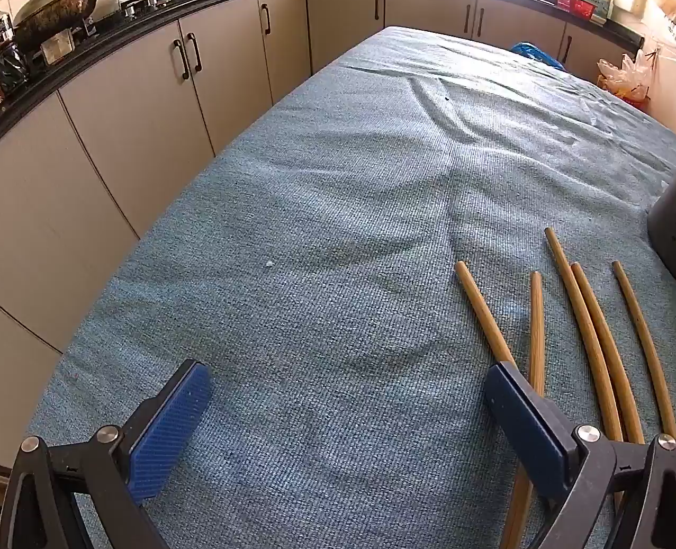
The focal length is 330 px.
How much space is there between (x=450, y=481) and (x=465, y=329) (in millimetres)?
59

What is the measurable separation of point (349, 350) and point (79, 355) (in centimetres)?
12.5

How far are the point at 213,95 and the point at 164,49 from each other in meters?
0.265

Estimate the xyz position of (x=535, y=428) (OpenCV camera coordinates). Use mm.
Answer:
(54, 43, 70)

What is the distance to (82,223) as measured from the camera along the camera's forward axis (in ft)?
1.919

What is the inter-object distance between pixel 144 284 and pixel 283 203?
0.079 meters

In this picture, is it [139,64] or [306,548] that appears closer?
[306,548]

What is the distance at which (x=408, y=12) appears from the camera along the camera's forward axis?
975 mm

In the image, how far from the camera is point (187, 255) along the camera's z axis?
0.142m

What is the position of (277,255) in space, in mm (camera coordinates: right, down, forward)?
(-27, -8, 141)

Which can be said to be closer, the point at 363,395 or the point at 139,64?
the point at 363,395

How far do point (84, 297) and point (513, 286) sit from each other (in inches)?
35.06

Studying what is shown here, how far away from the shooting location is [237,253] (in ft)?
0.466

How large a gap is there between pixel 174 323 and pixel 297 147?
12.6 centimetres

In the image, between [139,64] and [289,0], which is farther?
[289,0]

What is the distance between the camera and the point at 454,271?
13.6cm

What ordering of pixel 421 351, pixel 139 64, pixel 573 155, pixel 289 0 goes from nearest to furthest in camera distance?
pixel 421 351, pixel 573 155, pixel 139 64, pixel 289 0

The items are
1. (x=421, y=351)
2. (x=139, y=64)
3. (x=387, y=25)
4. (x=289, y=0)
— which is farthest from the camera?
(x=387, y=25)

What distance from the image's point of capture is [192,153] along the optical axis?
887 mm

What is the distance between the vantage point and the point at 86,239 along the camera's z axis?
60.9 centimetres

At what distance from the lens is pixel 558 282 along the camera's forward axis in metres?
0.131

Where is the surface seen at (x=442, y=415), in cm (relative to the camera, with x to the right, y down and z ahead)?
(3.6, 4.9, 10.1)

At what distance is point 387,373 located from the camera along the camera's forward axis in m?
0.112
